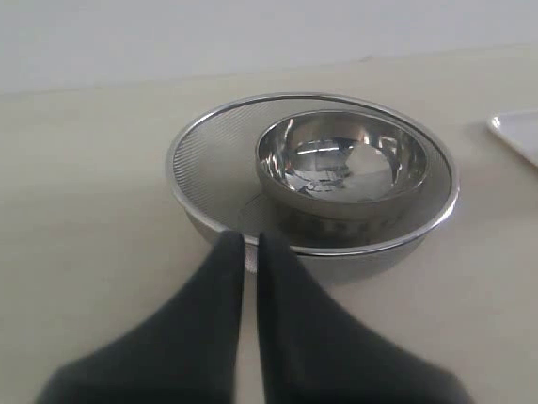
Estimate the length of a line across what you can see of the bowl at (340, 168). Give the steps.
Real size: about 11.5 cm
Edges: (258, 174), (426, 174)
Size in pixels = 426 - 258 = 168 px
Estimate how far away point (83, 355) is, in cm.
28.7
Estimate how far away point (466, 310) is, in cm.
31.5
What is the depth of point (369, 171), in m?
0.34
